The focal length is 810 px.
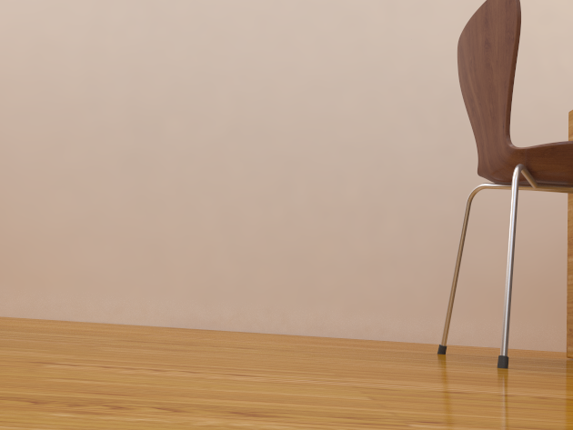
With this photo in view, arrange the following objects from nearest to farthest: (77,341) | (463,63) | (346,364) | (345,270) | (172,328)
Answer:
(346,364), (77,341), (463,63), (172,328), (345,270)

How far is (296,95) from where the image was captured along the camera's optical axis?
2527 mm

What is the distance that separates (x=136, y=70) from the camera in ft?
8.22

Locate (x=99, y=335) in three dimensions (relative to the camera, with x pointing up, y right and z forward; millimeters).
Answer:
(-234, -362, 1569)

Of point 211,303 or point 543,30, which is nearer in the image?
point 211,303

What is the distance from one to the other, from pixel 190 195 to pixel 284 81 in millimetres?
466

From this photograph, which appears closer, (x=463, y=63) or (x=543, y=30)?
(x=463, y=63)

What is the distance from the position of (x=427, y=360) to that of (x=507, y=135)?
17.4 inches

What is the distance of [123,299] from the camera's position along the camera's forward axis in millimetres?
2424

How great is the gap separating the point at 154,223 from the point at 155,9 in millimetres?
681

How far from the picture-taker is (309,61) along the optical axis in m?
2.54

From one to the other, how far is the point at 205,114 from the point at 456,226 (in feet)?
2.81

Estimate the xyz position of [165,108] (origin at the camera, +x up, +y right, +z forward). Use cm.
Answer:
(33, -38, 250)

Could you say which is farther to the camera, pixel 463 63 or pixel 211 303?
pixel 211 303

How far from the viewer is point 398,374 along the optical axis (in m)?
1.04

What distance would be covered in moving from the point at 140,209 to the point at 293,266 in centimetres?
50

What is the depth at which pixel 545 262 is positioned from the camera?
8.24ft

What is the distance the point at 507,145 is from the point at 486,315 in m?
1.09

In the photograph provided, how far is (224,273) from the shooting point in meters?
2.45

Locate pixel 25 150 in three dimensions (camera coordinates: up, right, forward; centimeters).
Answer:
(20, -80, 246)

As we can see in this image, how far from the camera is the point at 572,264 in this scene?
6.35ft

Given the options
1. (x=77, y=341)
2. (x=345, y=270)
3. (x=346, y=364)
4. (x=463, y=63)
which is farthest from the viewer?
(x=345, y=270)

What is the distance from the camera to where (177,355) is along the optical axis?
3.67 ft
